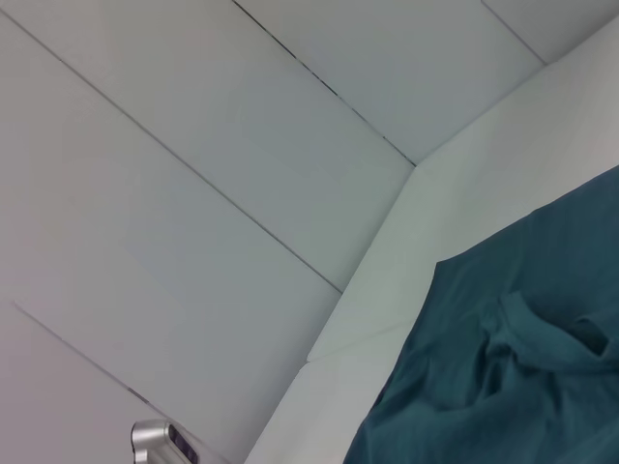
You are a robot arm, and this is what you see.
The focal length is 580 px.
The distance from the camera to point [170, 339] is 1.045 m.
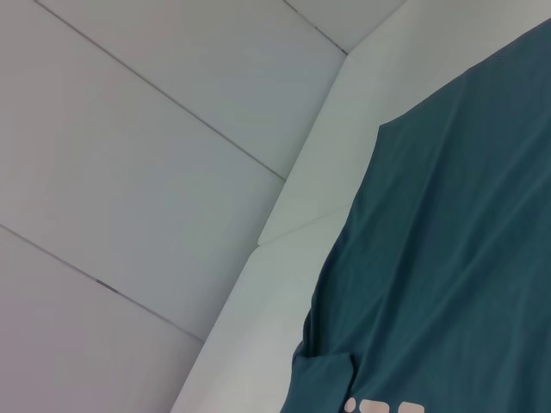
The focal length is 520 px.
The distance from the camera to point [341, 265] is 0.653 m.
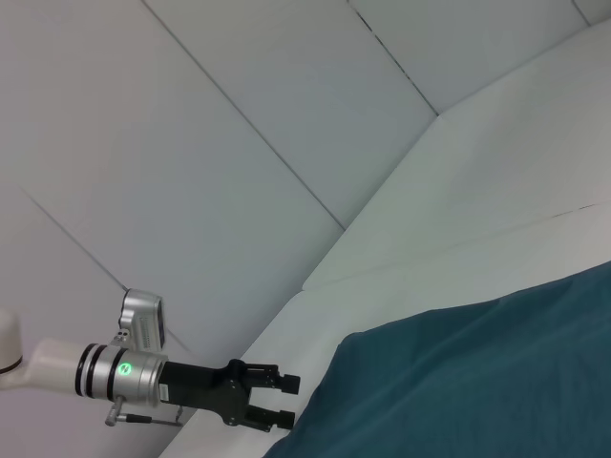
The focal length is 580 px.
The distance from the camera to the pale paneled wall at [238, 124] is 1.149 m.
